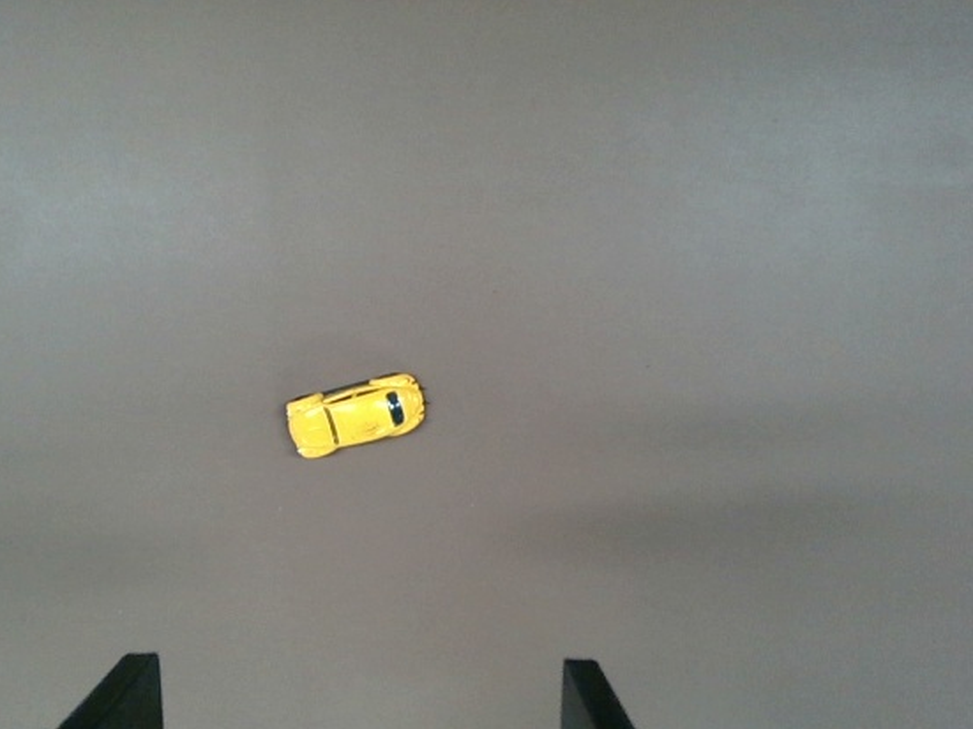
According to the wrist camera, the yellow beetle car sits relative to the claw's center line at 0.032 metres up.
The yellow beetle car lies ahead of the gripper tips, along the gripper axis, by 0.347 metres.
